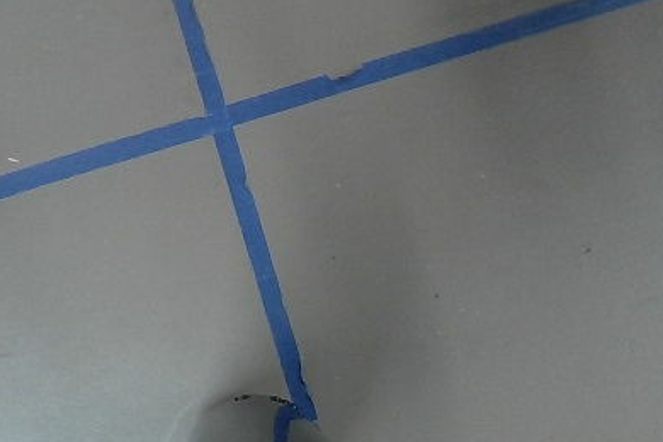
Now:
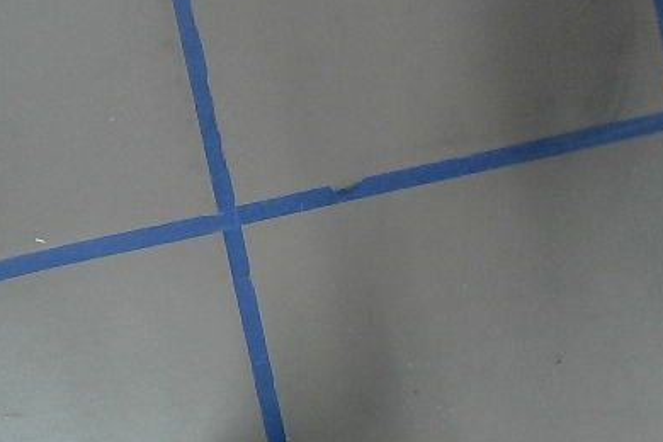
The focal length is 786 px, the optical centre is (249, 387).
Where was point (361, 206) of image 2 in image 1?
[363, 94]
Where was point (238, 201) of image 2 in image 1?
[228, 99]
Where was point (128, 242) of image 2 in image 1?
[110, 154]
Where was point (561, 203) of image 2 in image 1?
[582, 74]
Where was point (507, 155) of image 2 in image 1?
[520, 25]
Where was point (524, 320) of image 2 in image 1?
[549, 208]
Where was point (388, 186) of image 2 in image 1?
[391, 69]
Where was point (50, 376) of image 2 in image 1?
[38, 309]
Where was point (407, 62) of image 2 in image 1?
out of view
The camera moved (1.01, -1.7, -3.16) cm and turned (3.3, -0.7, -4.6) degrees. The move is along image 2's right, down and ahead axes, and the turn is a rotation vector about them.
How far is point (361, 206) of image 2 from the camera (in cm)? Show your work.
In image 1: (363, 94)
Lens distortion: small
Corrected for the turn = (363, 94) rotated by (-3.3, 0.7, 4.6) degrees = (392, 154)
Parallax in y = 154 - 206 = -52 px
Pixels from centre = 154 - 387 = -233 px
Depth = (focal length * move down - pixels from centre * move ahead) / parallax = (786 * (-1.7) - (-233) * (-3.16)) / (-52) = (-1336.2 - 736.28) / (-52) = -2072.48 / (-52) = 39.9 cm
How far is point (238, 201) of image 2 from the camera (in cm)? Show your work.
In image 1: (228, 99)
Lens distortion: small
Corrected for the turn = (228, 99) rotated by (-3.3, 0.7, 4.6) degrees = (259, 149)
Parallax in y = 149 - 201 = -52 px
Pixels from centre = 149 - 387 = -238 px
Depth = (focal length * move down - pixels from centre * move ahead) / parallax = (786 * (-1.7) - (-238) * (-3.16)) / (-52) = (-1336.2 - 752.08) / (-52) = -2088.28 / (-52) = 40.2 cm
